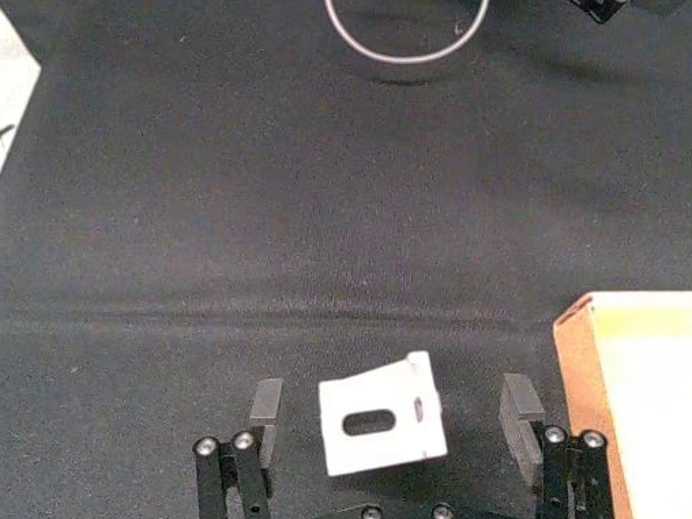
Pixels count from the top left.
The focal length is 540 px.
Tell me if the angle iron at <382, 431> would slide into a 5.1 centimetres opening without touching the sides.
Yes.
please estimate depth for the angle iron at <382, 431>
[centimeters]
21.4 centimetres.
